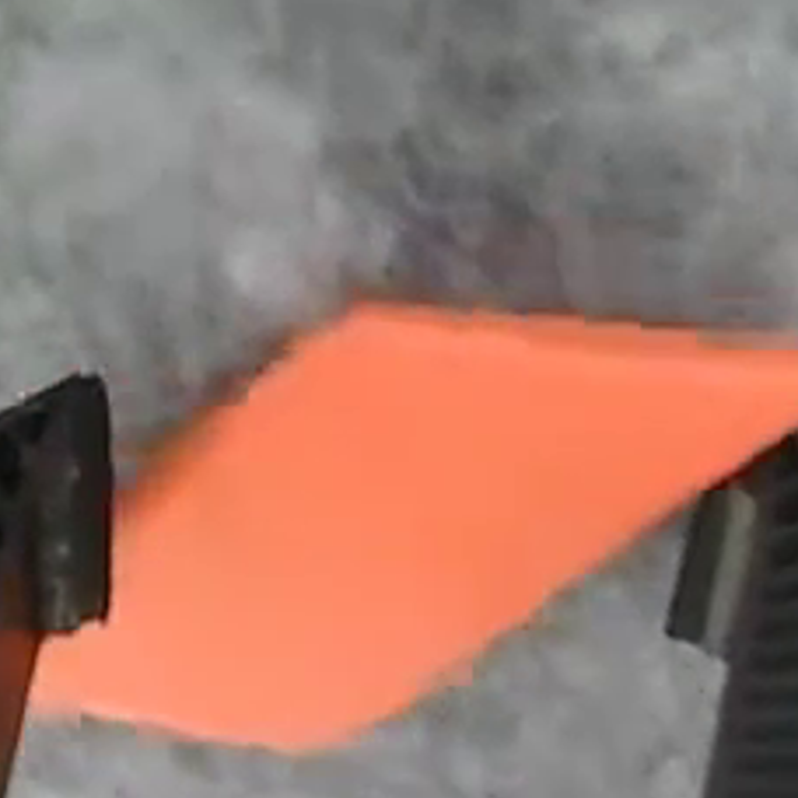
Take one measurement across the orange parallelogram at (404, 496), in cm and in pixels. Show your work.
Physical size ≈ 2.9 cm
Endpoints: (295, 344), (503, 634)
Size in pixels = √((503 - 295)² + (634 - 344)²) = 357 px
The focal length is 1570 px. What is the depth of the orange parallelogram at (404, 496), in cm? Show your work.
Depth = focal length · physical size / size in pixels = 1570 · 2.9 / 357 = 12.8 cm
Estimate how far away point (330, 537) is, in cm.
12.3
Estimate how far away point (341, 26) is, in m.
0.12
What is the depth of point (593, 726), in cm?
12.9
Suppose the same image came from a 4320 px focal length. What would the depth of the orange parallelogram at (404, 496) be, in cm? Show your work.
Depth = focal length · physical size / size in pixels = 4320 · 2.9 / 357 = 35.1 cm
